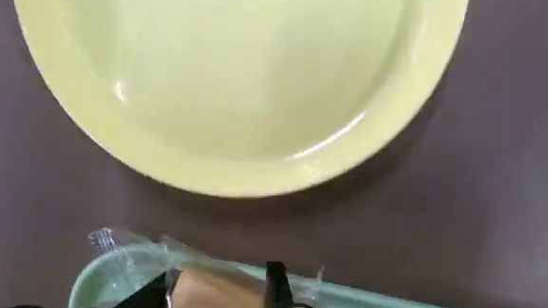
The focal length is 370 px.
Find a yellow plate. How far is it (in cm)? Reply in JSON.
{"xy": [234, 51], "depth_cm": 16.8}
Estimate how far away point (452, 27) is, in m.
0.156
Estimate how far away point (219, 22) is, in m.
0.167
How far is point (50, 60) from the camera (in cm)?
15.6
